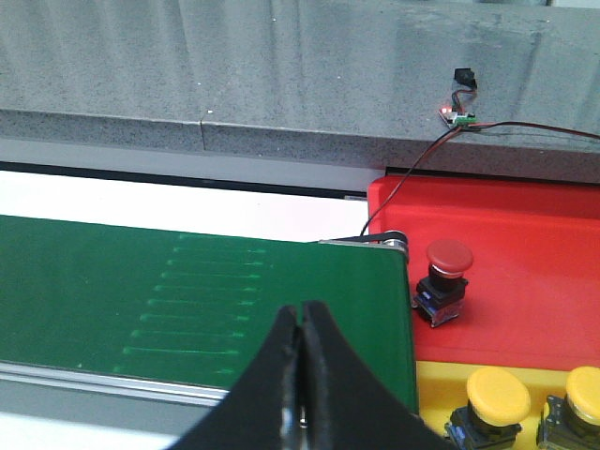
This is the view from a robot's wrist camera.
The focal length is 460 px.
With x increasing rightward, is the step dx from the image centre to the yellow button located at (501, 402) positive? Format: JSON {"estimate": "yes"}
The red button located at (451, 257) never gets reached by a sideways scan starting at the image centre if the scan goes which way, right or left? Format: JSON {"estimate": "left"}
